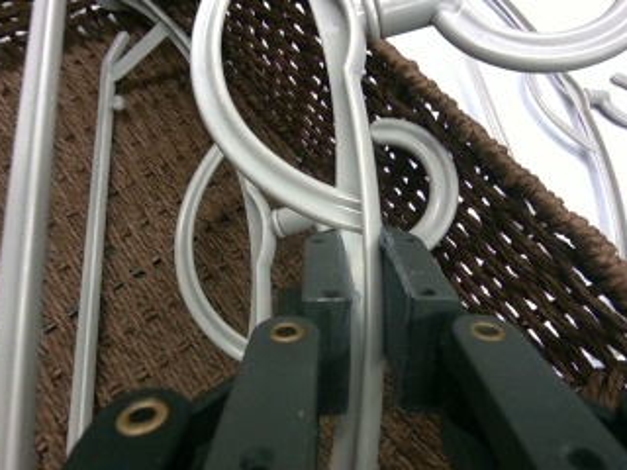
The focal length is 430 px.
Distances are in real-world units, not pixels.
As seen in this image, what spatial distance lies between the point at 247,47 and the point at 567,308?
0.22 m

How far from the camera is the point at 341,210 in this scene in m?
0.09

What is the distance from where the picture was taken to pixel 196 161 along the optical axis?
267 mm

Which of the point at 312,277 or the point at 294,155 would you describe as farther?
the point at 294,155

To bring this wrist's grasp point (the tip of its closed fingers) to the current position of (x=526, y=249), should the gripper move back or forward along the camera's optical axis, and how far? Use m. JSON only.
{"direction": "forward", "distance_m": 0.055}

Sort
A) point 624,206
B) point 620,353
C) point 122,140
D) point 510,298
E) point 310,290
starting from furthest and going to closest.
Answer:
1. point 624,206
2. point 122,140
3. point 510,298
4. point 620,353
5. point 310,290

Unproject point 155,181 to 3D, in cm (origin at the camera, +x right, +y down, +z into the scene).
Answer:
(-9.4, -3.2, 25.7)

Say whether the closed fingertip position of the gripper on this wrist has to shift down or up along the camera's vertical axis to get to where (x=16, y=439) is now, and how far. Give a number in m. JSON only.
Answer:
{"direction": "down", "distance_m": 0.030}

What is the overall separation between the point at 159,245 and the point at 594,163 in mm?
336

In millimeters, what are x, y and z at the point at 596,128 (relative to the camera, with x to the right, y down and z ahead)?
(239, -90, 349)

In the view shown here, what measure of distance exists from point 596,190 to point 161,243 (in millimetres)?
321

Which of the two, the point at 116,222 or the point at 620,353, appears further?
the point at 116,222

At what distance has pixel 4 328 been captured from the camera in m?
0.08

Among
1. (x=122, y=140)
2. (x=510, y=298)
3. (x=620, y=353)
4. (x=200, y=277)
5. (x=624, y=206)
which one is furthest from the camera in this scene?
(x=624, y=206)

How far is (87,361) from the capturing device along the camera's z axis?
0.680 feet

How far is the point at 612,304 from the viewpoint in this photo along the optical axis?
5.87 inches

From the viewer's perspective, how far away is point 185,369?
21.7cm

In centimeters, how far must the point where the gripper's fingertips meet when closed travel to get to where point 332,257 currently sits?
3.4

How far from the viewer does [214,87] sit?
0.318 ft

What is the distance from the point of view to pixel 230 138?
0.09 metres

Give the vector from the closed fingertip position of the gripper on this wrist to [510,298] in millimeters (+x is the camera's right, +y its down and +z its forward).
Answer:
(77, 21, 77)

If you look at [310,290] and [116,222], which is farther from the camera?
[116,222]

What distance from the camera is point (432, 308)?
0.07 m

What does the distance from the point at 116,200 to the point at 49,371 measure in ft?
0.32

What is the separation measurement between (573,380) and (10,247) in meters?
0.21

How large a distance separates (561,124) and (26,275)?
0.38m

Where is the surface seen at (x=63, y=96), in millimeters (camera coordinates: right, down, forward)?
(-158, -88, 272)
